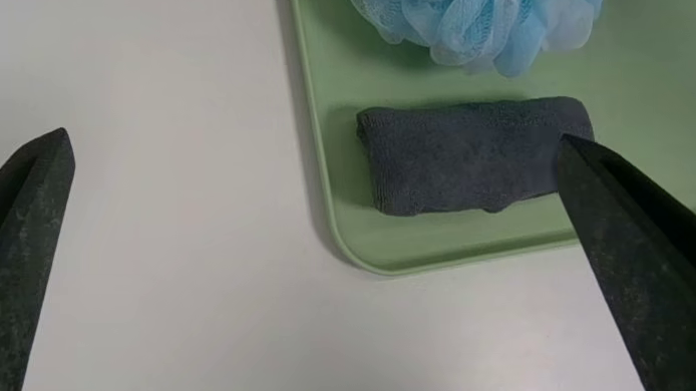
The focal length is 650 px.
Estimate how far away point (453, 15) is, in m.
0.302
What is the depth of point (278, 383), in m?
0.345
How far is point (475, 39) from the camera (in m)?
0.304
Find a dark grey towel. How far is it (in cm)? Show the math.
Location: (462, 157)
Opposite edges: (473, 103), (480, 207)
Size in pixels = √((480 - 473)² + (207 - 103)²) = 104 px
Actual size ≈ 5.6 cm
Depth = focal length · actual size / size in pixels = 650 · 5.6 / 104 = 35.0 cm
